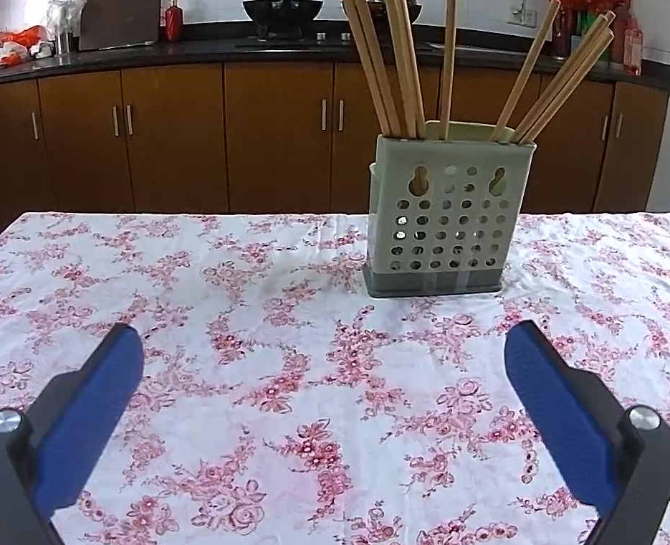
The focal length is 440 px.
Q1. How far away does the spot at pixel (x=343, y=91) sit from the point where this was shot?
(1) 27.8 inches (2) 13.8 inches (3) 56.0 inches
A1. (3) 56.0 inches

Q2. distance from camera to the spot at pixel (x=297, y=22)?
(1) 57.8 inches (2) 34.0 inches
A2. (1) 57.8 inches

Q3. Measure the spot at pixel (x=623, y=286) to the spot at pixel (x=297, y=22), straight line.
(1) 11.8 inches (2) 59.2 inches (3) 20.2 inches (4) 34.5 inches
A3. (2) 59.2 inches

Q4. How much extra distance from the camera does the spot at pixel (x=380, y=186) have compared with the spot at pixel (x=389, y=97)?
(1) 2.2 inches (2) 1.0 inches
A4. (1) 2.2 inches

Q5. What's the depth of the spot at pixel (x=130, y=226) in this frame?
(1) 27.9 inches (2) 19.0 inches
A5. (2) 19.0 inches

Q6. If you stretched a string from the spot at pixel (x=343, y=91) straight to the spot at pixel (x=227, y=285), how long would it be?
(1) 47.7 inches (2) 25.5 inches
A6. (1) 47.7 inches

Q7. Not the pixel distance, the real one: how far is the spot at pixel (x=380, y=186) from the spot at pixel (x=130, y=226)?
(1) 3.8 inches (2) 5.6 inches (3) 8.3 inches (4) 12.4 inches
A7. (4) 12.4 inches

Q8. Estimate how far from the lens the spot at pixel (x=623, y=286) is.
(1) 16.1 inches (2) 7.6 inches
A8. (1) 16.1 inches

